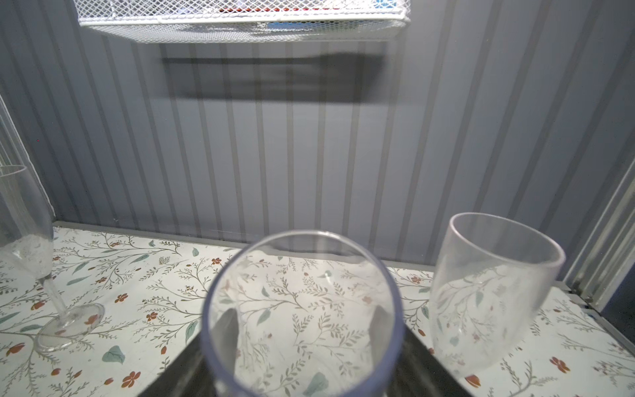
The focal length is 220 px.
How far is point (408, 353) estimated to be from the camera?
0.219 feet

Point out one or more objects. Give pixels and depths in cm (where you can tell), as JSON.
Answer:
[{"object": "upright clear glass", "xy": [301, 237]}, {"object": "tumbler", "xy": [494, 292], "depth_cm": 12.4}, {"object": "flute", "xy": [24, 223]}]

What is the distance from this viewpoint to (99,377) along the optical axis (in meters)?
0.255

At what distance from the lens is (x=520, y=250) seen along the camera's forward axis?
5.58 inches

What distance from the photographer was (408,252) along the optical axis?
1.481 ft

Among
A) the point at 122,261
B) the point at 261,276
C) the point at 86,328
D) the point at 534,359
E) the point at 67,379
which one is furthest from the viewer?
the point at 122,261

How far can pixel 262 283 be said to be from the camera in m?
0.094

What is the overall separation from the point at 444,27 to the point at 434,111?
0.104 m

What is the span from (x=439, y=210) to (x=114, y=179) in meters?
0.698

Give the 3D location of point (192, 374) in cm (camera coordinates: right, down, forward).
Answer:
(-3.1, 4.6, 6.0)

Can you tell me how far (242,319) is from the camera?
85 mm

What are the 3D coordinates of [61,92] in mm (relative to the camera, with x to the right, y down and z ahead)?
(-499, -194, 454)

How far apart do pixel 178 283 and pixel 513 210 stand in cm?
59.1

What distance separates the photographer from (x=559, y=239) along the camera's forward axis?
39.2 cm

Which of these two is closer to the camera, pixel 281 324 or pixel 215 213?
pixel 281 324

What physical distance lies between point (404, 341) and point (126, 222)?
686 mm

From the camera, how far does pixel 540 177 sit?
0.359 metres

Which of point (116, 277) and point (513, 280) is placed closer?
point (513, 280)
